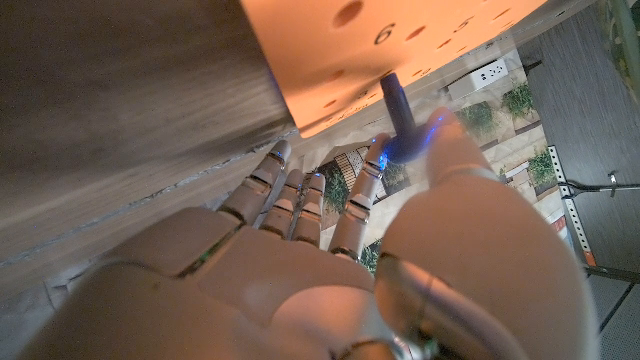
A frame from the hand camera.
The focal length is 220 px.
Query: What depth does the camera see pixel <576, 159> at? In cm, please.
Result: Approximately 142.9 cm.
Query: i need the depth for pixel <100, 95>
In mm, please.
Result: Approximately 59 mm.
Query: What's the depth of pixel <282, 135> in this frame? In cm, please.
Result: Approximately 20.7 cm.
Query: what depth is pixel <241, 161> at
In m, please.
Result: Approximately 0.226 m.
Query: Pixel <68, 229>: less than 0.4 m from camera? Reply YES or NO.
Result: YES.
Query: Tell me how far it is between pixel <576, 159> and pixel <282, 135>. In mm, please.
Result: Approximately 2056 mm.
